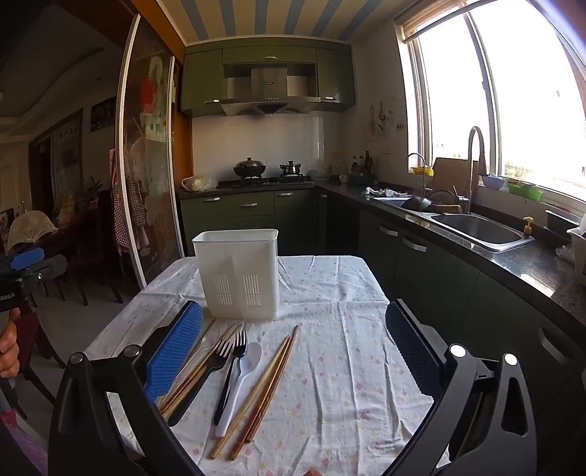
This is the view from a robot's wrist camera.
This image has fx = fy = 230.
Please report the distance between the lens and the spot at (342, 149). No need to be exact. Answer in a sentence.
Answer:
The spot at (342, 149) lies at roughly 244 cm from the camera.
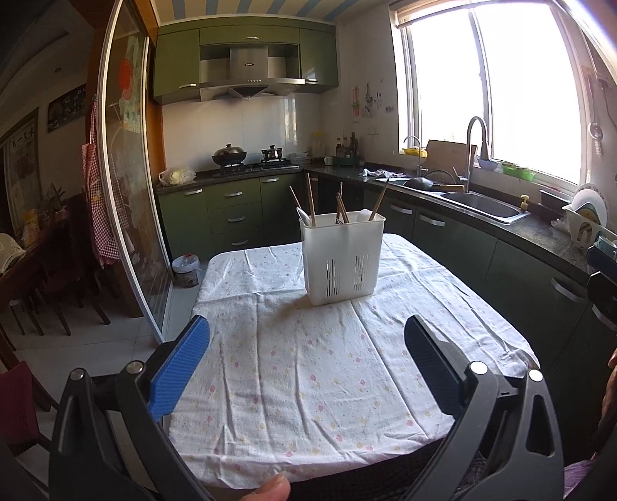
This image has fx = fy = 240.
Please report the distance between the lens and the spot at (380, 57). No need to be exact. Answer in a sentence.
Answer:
The spot at (380, 57) lies at roughly 140 cm from the camera.
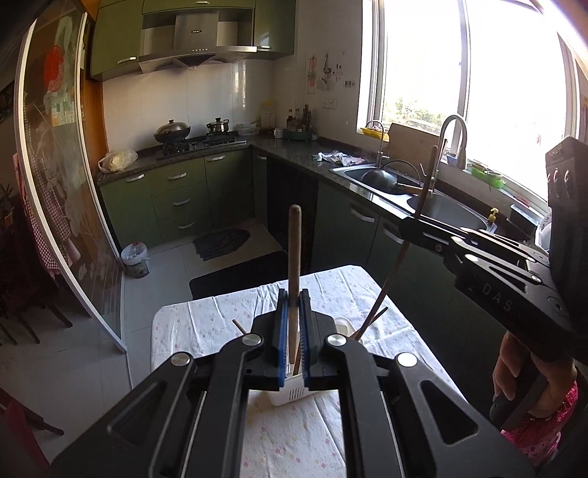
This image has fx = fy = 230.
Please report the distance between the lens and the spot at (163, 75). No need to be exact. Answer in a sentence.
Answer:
The spot at (163, 75) lies at roughly 138 cm from the camera.
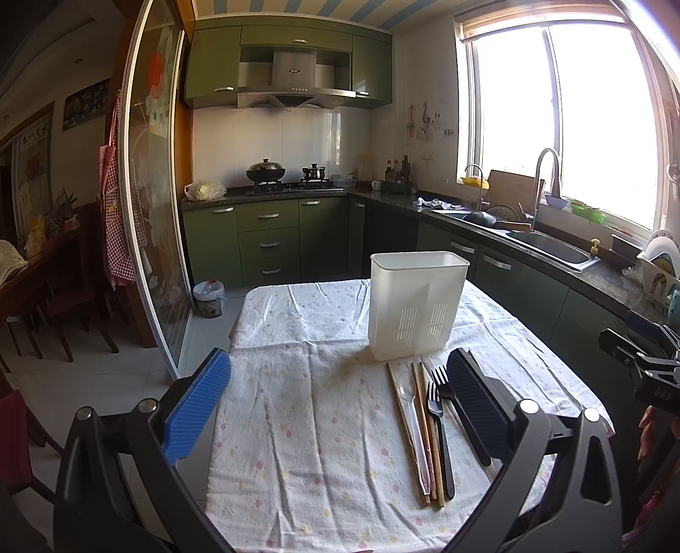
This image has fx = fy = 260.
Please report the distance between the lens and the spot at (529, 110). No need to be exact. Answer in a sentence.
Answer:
The spot at (529, 110) lies at roughly 99 cm from the camera.
